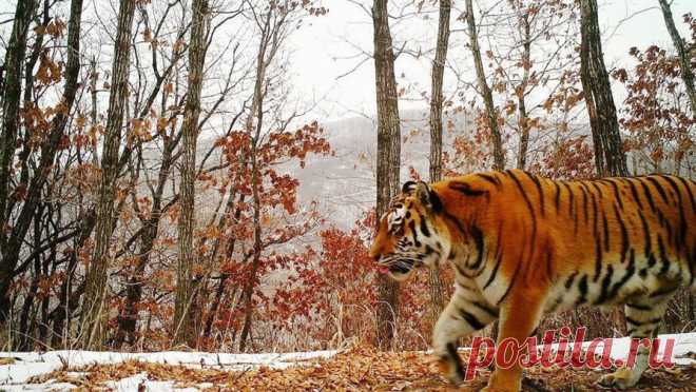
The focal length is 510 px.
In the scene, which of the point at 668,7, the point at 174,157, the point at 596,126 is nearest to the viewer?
the point at 596,126

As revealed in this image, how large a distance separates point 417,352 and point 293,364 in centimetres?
125

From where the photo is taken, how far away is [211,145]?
17.8 m

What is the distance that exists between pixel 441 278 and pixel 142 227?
9.68 m

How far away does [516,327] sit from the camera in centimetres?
278

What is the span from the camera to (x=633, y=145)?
10.7 metres

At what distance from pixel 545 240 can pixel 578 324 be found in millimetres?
7817

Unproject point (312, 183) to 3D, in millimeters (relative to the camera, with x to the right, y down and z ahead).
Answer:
(-1928, -662, 27625)

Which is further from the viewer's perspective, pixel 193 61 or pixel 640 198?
pixel 193 61

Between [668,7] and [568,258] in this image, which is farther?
[668,7]

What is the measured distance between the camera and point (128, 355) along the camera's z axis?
4461 mm

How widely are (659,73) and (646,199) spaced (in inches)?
516

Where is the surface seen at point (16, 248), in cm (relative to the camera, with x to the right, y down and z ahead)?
(-680, 107, 1038)

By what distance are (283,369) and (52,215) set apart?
12.4 m

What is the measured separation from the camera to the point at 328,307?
16.9m

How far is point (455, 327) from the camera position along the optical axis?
316 cm

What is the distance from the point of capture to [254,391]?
3.29 m

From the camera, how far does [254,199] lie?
52.5 ft

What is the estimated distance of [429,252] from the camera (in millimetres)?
3166

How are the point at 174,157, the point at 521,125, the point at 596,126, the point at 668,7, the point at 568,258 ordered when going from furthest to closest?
the point at 174,157 → the point at 521,125 → the point at 668,7 → the point at 596,126 → the point at 568,258

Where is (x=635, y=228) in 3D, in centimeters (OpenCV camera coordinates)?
(179, 20, 316)

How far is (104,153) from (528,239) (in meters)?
6.57

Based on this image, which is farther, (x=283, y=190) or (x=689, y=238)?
(x=283, y=190)
